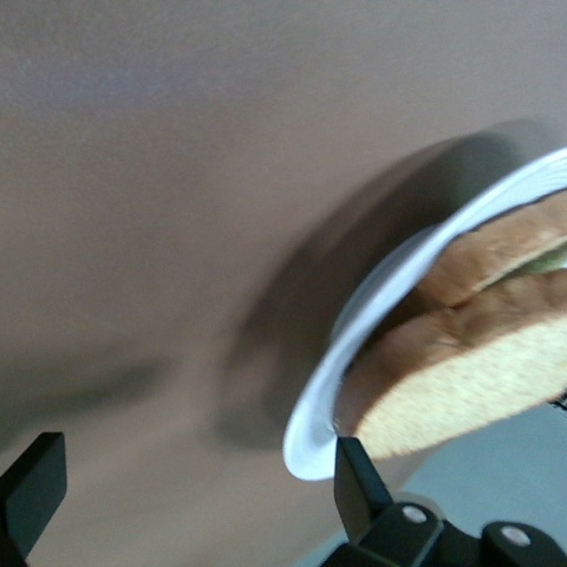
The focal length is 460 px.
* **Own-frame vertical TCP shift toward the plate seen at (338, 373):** up
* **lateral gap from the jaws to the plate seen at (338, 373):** 57 mm to the right
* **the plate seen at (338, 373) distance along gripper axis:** 35 mm
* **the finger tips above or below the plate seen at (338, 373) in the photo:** below
